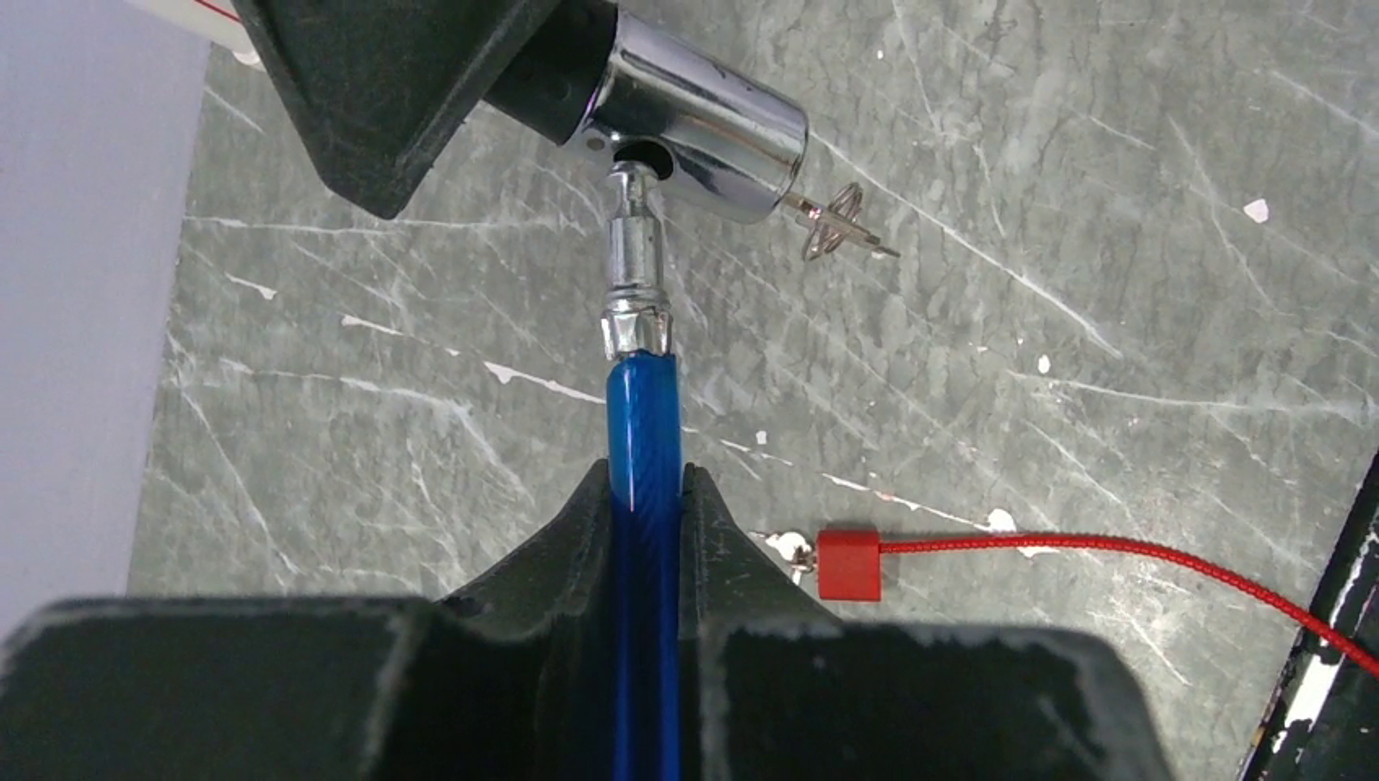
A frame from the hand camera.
From the lens, the red block is about 14 inches away.
